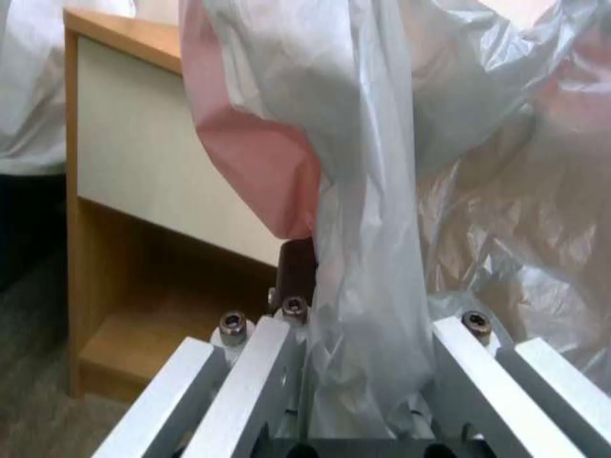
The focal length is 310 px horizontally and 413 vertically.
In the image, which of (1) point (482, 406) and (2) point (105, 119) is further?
(2) point (105, 119)

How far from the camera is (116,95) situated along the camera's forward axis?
13.40 inches

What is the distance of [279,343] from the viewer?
8.5 cm

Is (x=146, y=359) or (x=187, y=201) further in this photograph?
(x=146, y=359)

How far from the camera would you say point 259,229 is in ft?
1.284

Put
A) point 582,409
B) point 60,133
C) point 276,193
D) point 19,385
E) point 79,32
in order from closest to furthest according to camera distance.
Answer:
point 582,409 < point 276,193 < point 79,32 < point 60,133 < point 19,385

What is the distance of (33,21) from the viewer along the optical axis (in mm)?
357

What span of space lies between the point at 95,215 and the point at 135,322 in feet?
0.607

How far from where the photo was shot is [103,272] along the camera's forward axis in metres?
0.490

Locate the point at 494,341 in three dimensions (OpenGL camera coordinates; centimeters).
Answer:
(5.4, -2.5, -8.9)

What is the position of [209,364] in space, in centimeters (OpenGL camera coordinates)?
(-2.6, -2.7, -8.4)

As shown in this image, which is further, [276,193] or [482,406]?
[276,193]

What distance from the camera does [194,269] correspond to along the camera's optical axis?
0.706 m

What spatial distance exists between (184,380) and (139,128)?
33.7 cm

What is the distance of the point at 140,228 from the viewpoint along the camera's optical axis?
58.6 centimetres

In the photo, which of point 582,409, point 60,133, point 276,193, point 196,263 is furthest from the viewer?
point 196,263

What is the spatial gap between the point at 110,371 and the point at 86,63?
0.342 m

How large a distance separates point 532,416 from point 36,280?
2.587 ft

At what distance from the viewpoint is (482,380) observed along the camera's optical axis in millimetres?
70

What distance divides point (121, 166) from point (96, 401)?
0.315 m

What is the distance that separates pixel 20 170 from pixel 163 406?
44.0 centimetres

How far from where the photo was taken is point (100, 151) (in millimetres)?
362

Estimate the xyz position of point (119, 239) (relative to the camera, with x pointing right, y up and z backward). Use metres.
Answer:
(-0.310, -0.014, -0.516)
